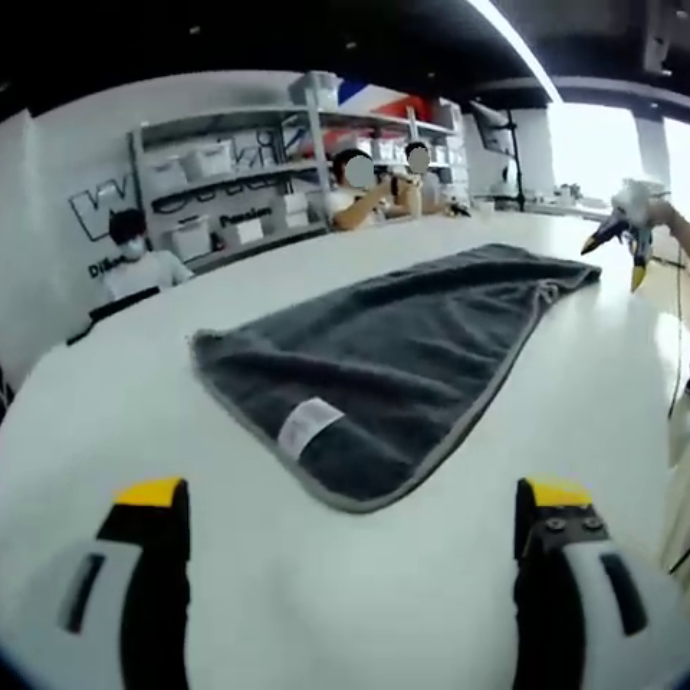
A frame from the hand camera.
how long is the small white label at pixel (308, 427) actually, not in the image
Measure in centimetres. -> 5.0 cm
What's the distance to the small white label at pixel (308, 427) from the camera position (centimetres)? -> 21.2 cm
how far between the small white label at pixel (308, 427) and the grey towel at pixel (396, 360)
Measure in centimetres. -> 11.0 cm
